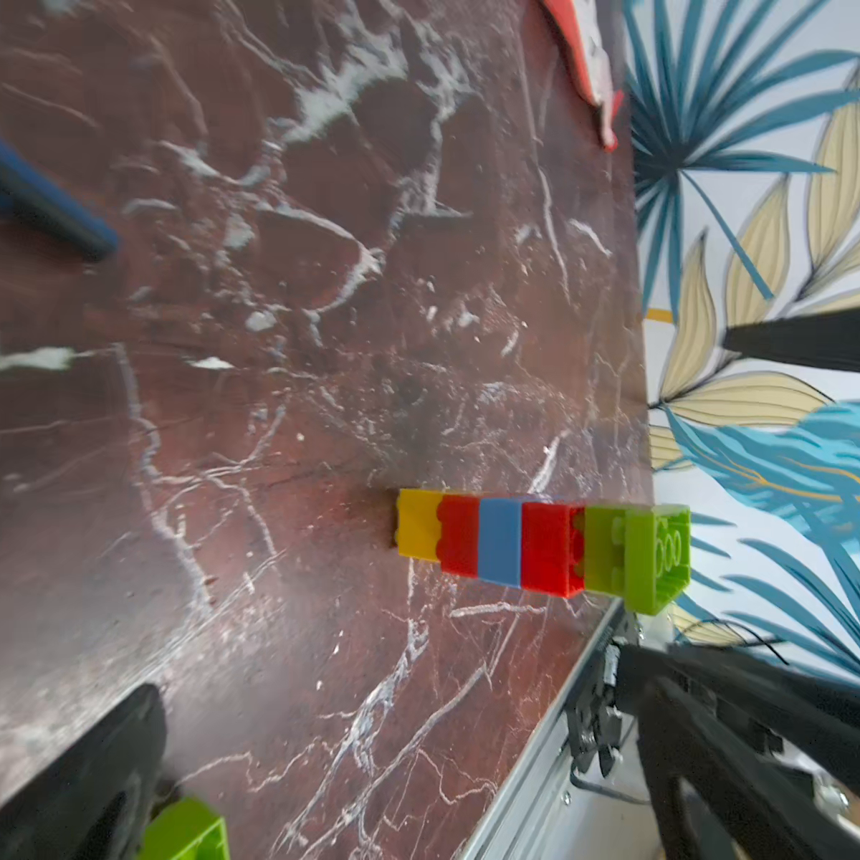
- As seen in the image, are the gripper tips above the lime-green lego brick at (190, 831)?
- Yes.
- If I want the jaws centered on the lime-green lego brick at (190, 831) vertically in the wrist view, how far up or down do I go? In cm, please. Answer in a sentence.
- That's 8.3 centimeters down, gripper frame.
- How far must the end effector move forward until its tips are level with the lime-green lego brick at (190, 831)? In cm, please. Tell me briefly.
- Roughly 1.8 centimeters.
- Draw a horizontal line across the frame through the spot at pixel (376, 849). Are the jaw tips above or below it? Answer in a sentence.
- In the frame, the jaw tips are above the spot at pixel (376, 849).
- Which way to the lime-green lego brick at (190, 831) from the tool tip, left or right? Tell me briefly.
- The lime-green lego brick at (190, 831)? left.
